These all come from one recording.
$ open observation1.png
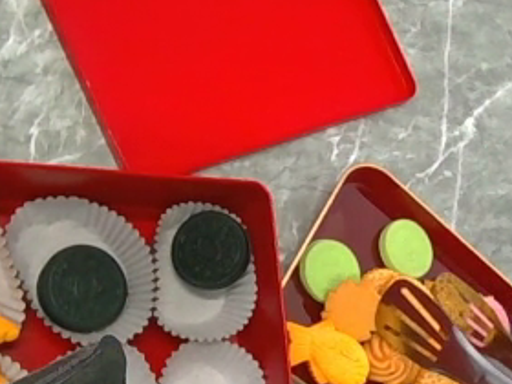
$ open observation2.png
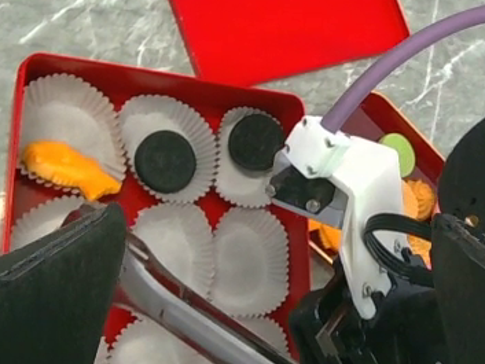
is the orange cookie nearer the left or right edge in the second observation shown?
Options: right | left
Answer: left
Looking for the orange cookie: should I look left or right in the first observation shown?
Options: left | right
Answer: right
